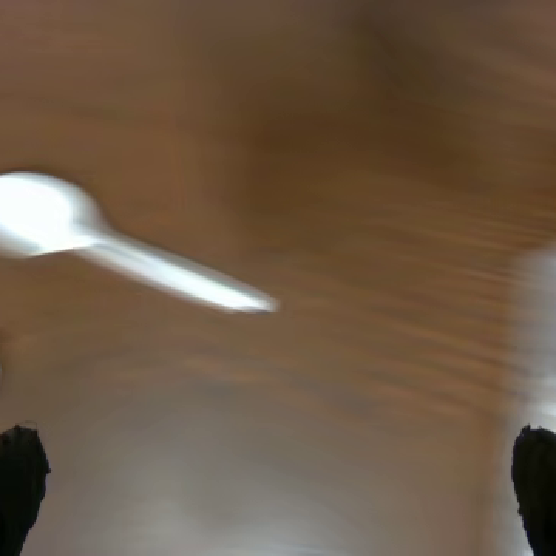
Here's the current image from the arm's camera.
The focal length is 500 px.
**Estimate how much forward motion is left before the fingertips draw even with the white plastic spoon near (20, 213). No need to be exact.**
8 inches

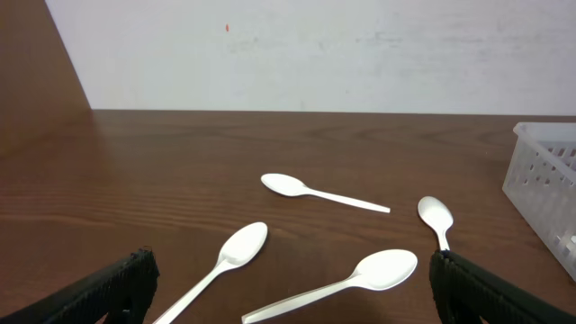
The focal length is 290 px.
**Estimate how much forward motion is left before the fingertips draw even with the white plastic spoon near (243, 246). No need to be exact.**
6 inches

